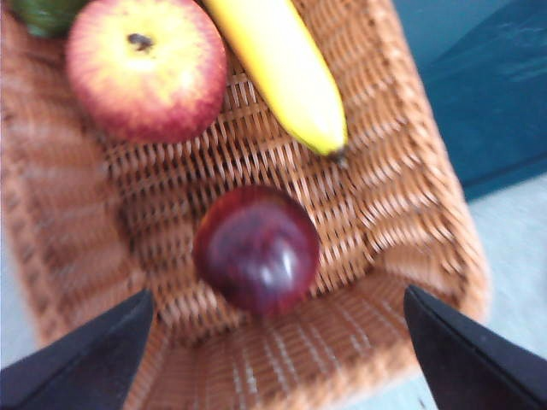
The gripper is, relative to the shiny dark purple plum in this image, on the right.
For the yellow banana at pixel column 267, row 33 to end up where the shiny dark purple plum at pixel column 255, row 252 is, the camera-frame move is 0.004 metres to the left, 0.105 metres down and 0.028 metres back.
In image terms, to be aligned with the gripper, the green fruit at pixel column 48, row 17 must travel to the right.
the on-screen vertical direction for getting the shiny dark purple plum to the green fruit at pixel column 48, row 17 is up
